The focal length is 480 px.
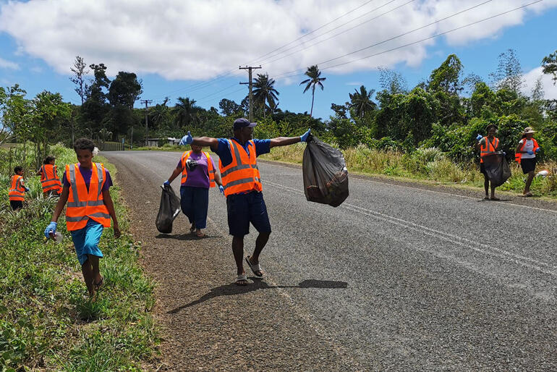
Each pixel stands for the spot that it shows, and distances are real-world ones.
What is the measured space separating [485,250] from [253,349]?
13.3 ft

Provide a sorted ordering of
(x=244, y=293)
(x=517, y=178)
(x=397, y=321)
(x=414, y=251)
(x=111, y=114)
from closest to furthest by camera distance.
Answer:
(x=397, y=321) → (x=244, y=293) → (x=414, y=251) → (x=517, y=178) → (x=111, y=114)

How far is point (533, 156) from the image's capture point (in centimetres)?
1180

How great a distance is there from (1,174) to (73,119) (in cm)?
3487

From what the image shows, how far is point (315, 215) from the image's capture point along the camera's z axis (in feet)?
31.3

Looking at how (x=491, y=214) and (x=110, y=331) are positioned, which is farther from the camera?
(x=491, y=214)

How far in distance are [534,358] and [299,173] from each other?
638 inches

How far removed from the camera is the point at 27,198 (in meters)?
10.7

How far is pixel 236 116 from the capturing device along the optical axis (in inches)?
2340

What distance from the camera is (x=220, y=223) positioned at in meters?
9.16

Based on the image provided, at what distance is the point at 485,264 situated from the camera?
584cm

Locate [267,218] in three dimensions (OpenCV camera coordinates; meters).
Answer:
(-0.13, 0.36, 5.43)

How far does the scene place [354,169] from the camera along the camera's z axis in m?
21.1

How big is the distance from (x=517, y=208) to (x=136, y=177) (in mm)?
14305

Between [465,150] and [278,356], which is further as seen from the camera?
[465,150]

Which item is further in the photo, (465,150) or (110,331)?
(465,150)

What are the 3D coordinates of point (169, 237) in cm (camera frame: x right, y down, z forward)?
(-182, 85, 807)

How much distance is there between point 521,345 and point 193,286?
10.7 ft

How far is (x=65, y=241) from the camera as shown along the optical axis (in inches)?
285

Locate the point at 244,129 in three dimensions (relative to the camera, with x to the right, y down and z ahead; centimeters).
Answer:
(-37, -62, 523)

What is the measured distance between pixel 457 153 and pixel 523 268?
1405cm

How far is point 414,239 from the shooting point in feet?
23.9

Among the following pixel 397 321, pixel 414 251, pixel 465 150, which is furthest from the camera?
pixel 465 150
